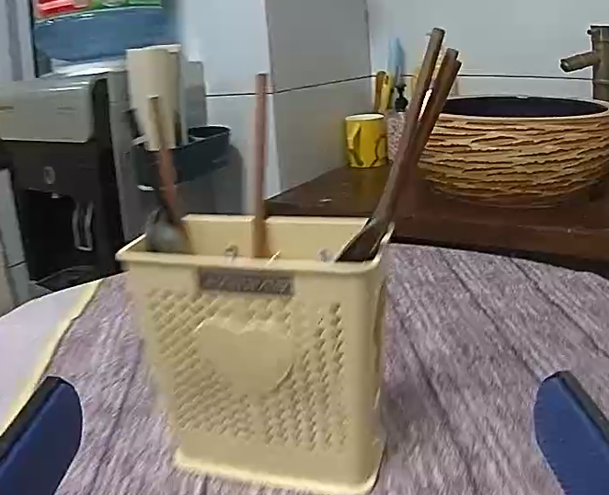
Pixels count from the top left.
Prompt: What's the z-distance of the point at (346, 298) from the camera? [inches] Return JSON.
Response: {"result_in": 10.7}

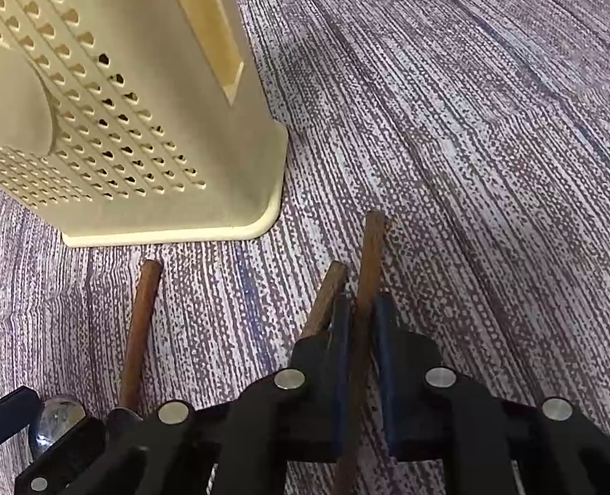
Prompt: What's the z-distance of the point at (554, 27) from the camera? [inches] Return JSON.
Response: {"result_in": 6.6}

